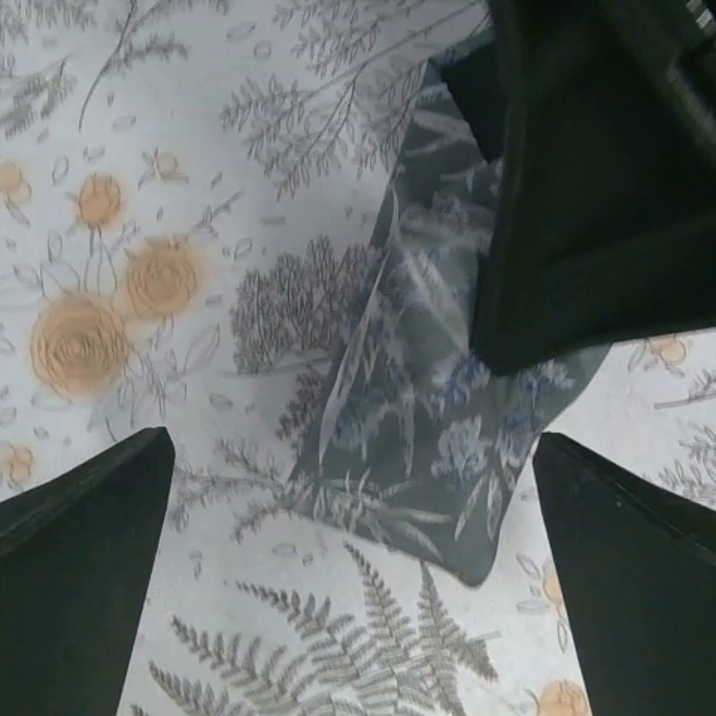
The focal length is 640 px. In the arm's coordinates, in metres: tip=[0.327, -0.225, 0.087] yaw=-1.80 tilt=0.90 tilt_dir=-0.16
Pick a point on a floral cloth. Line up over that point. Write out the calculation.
Floral cloth: pixel (61, 185)
Spot straight below the gripper: (366, 436)
Gap right in the picture ≈ -0.122 m
Gap up in the picture ≈ 0.090 m
Picture right, in the arm's axes = (cos(yaw), sin(yaw)) = (cos(-1.80), sin(-1.80)) = (-0.227, -0.974)
Picture up, in the arm's axes = (-sin(yaw), cos(yaw)) = (0.974, -0.227)
Move = gap right · picture right + gap up · picture up = -0.122 · (-0.227, -0.974) + 0.090 · (0.974, -0.227) = (0.115, 0.098) m
Target = tip + move = (0.327, -0.225) + (0.115, 0.098) = (0.442, -0.127) m
Distance to move = √(0.115² + 0.098²) = 0.151 m
Lined up to begin with (within 0.02 m)? 0.151 ≥ 0.02, so no
